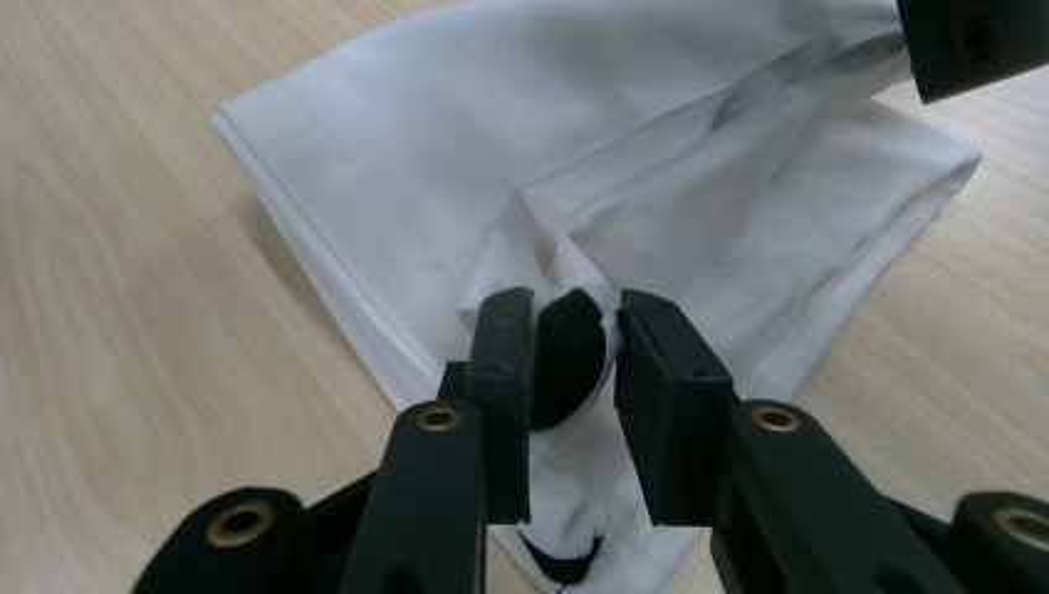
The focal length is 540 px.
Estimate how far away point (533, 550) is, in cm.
10.4
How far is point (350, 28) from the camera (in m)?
0.24
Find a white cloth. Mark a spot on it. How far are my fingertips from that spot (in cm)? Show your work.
Where the fingertips would meet: at (566, 328), depth ≈ 11.2 cm
White cloth: at (548, 144), depth ≈ 16.7 cm
Forward = object depth - fingertip depth = 16.7 - 11.2 = 5.5 cm
Right of the fingertips ≈ -0.1 cm
Down from the fingertips ≈ -5.4 cm
Distance = √(forward² + right² + down²) = √(5.5² + (-0.1)² + (-5.4)²) = 7.7 cm
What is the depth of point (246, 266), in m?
0.17
